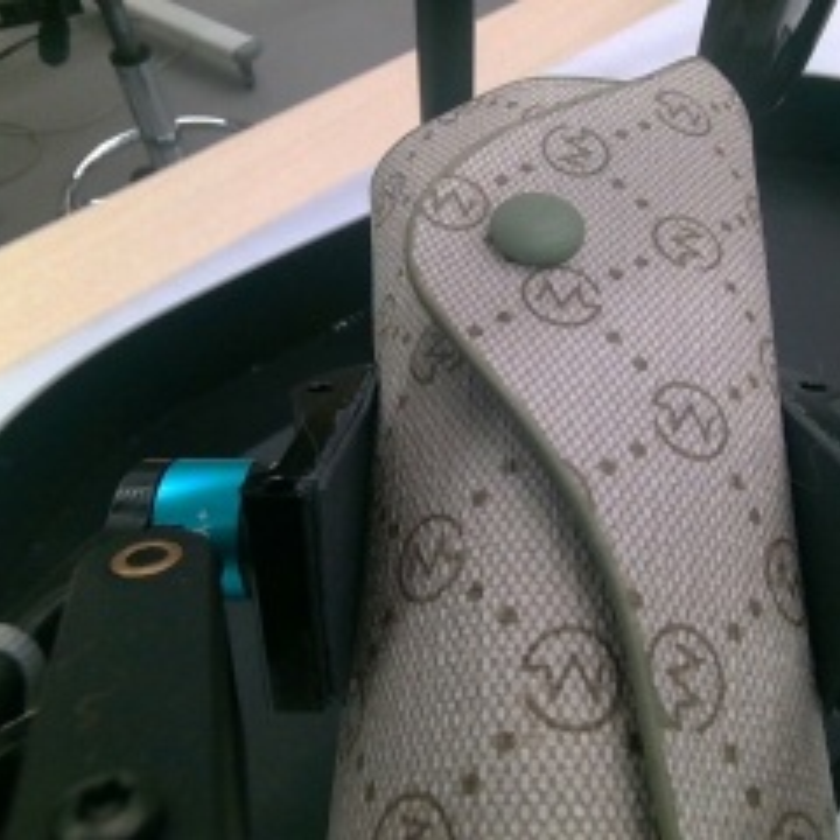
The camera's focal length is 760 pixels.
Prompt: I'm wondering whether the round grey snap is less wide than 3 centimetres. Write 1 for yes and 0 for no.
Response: 1

